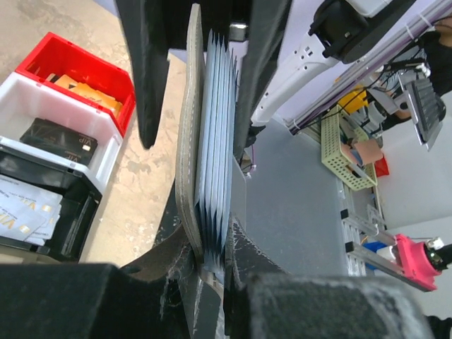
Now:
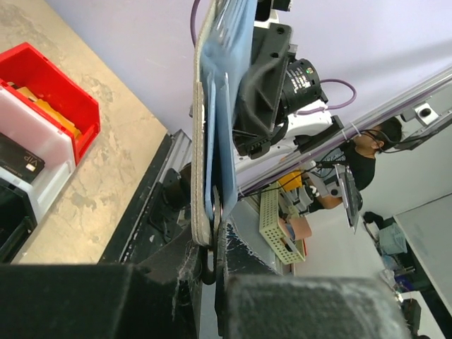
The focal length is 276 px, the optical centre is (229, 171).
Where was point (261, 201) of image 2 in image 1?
[322, 130]
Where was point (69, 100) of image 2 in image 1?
[102, 77]
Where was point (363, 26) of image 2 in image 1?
out of view
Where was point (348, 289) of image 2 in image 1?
on the gripper
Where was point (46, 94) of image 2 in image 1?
[83, 77]
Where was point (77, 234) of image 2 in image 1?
[139, 196]
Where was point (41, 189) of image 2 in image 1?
[97, 166]
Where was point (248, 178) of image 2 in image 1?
[302, 108]
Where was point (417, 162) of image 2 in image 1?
out of view
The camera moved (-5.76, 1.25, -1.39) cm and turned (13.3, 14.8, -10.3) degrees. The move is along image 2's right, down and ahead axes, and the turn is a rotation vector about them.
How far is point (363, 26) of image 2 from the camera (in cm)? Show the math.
Match in image 1: out of view, so can't triangulate
Depth ≈ 68.4 cm
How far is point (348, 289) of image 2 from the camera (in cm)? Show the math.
Match in image 1: it moves with the camera, so can't triangulate
Depth ≈ 3.2 cm
